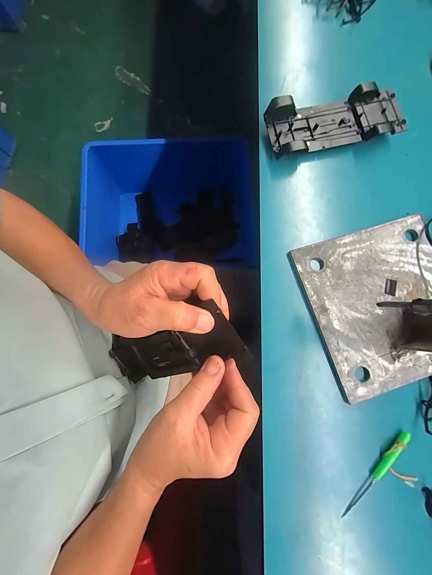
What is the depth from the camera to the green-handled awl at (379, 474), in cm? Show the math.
Edge pixels: (405, 431), (343, 517)
True size parallel to the image plane ~ 11.7 cm
Size in pixels = sqrt((405 - 343)**2 + (517 - 431)**2) = 106 px
Focal length ~ 230 px
Distance = focal length * true size / size in pixels = 230 * 11.7 / 106 = 25.4 cm
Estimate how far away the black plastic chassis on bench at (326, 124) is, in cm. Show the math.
Edge pixels: (266, 129), (399, 106)
True size parallel to the image plane ~ 19.0 cm
Size in pixels = sqrt((399 - 266)**2 + (129 - 106)**2) = 135 px
Distance = focal length * true size / size in pixels = 230 * 19.0 / 135 = 32.4 cm
